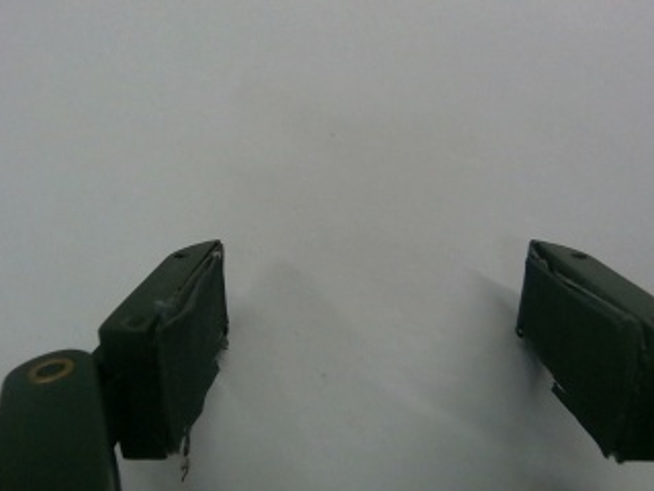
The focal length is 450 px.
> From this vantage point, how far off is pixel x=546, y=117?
14.1 centimetres
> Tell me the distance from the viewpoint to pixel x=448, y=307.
11.0 centimetres
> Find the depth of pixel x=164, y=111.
14.5 centimetres
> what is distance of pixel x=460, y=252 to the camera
11.8 centimetres
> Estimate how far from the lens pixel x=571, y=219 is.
12.3 centimetres
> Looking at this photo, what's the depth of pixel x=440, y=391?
10.1 centimetres
